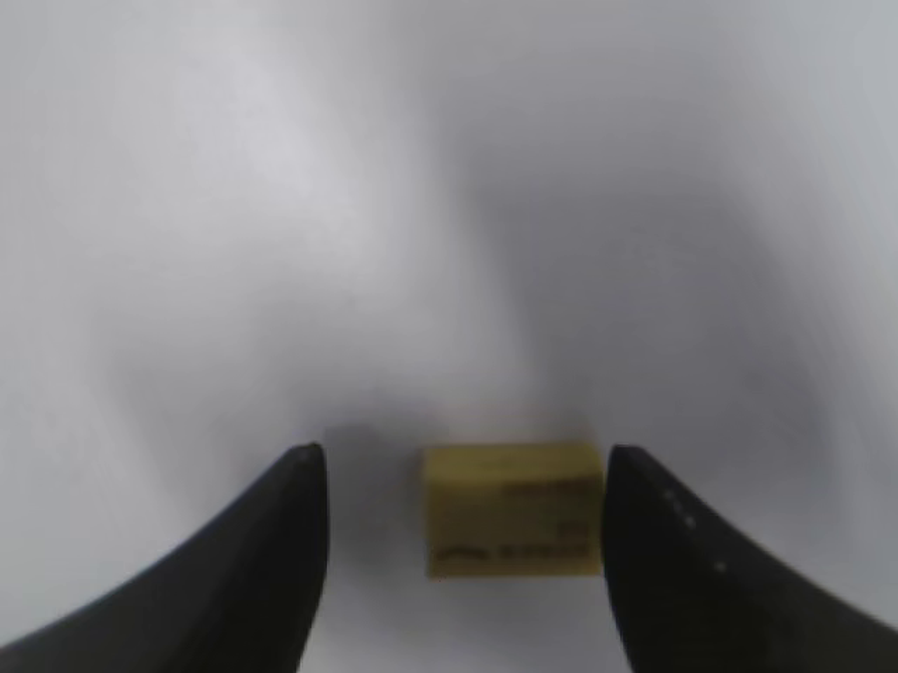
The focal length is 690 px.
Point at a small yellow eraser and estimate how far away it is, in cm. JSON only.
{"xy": [508, 509], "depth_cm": 12.4}
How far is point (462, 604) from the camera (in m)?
0.142
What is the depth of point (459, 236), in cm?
12.1
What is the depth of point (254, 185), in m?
0.118
